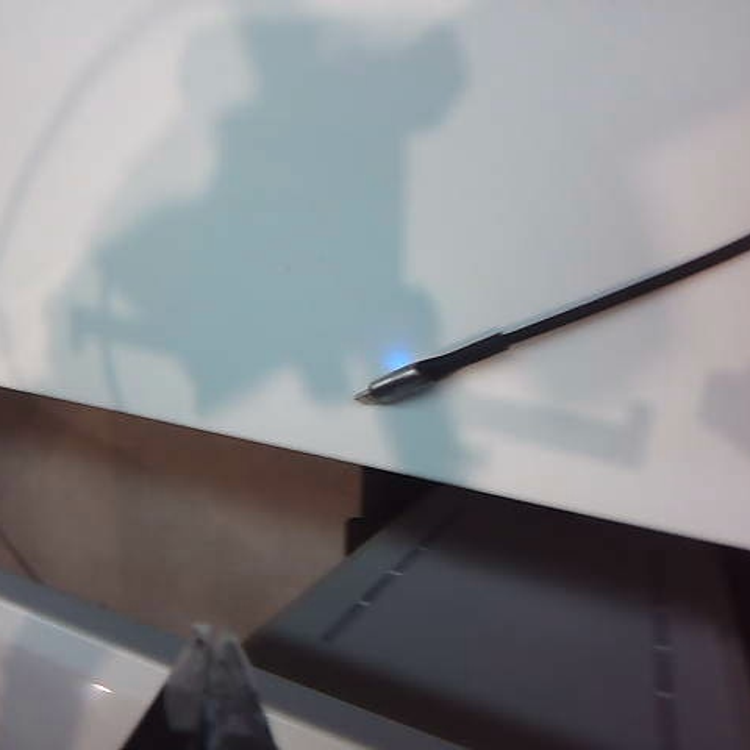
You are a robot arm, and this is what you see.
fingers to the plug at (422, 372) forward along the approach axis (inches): 4.9
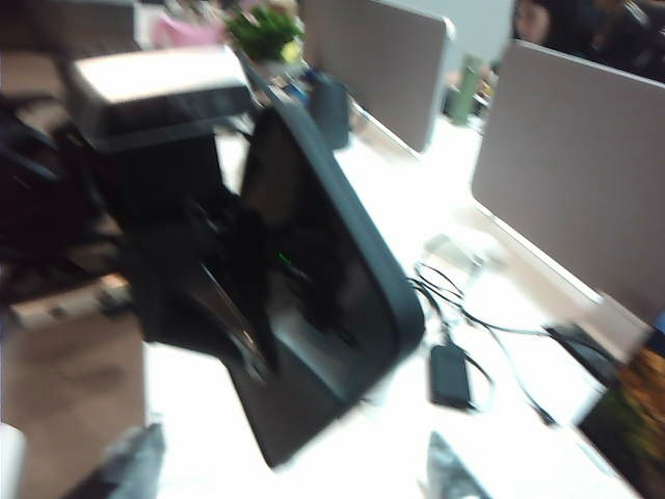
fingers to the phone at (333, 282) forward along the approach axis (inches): 1.6
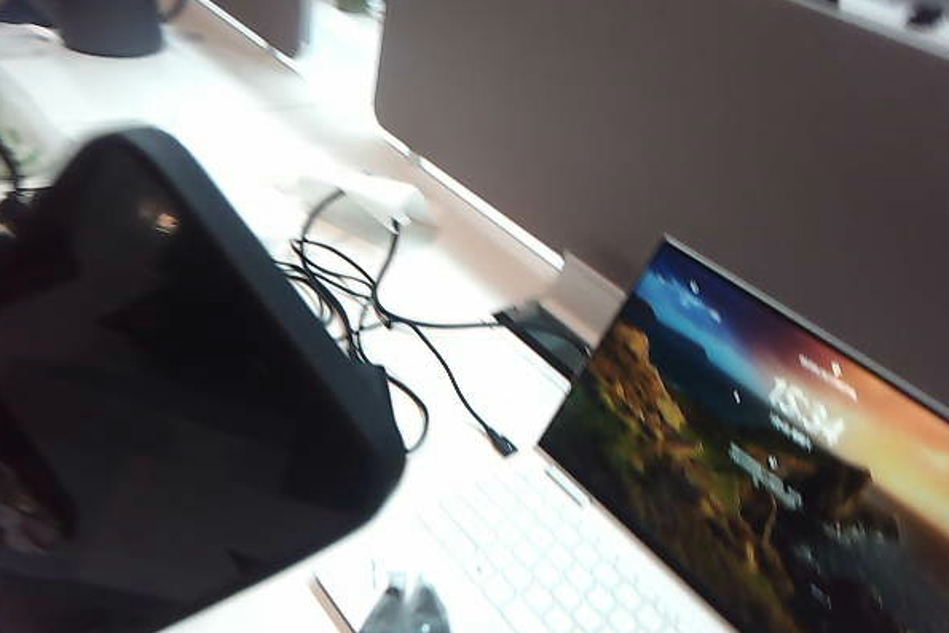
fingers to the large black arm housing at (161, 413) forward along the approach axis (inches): 1.8
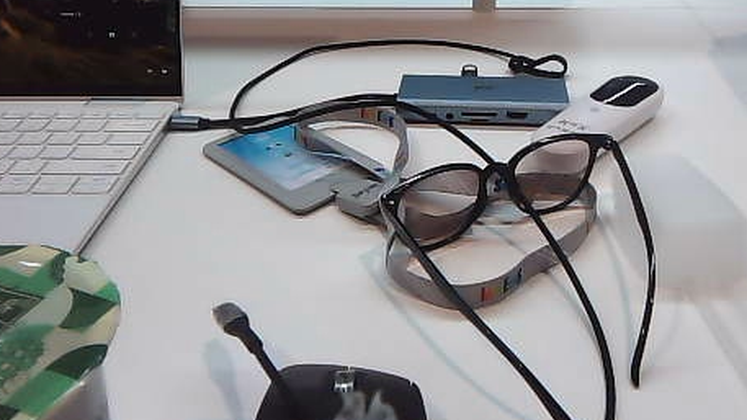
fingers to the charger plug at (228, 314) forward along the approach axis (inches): 5.7
